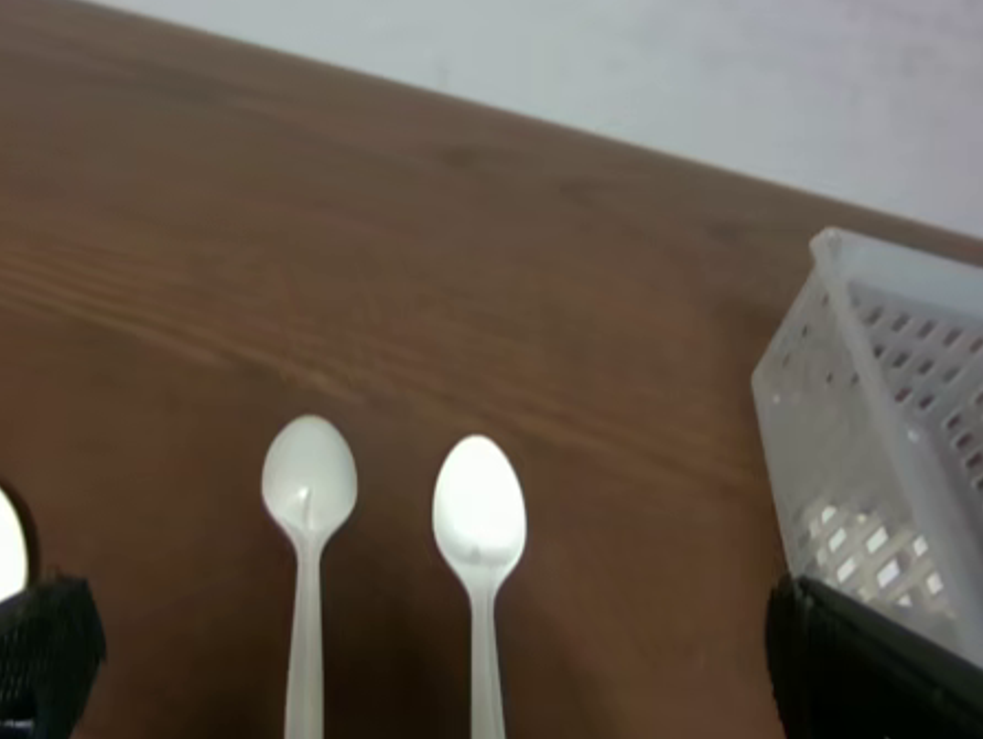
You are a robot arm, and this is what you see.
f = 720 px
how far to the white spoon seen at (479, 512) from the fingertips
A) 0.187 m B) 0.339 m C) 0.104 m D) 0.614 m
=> A) 0.187 m
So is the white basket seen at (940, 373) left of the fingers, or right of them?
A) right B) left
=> A) right
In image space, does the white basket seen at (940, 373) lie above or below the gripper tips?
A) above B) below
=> A) above
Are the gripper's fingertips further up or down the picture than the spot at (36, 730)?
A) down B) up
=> B) up
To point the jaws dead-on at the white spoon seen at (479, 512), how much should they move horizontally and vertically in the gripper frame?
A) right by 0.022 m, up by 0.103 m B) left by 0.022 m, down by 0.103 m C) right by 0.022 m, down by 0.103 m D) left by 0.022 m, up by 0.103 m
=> C) right by 0.022 m, down by 0.103 m
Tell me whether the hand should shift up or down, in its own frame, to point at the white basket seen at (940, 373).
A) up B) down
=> B) down
